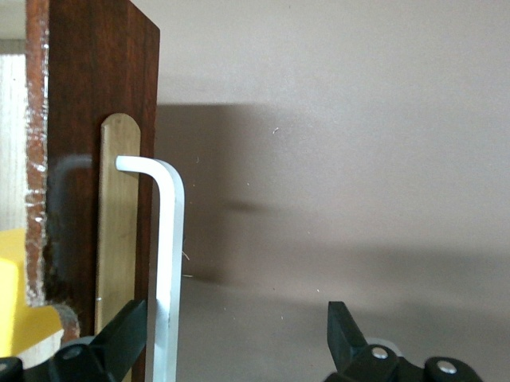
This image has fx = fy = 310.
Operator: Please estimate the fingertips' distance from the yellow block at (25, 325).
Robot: 4.1 in
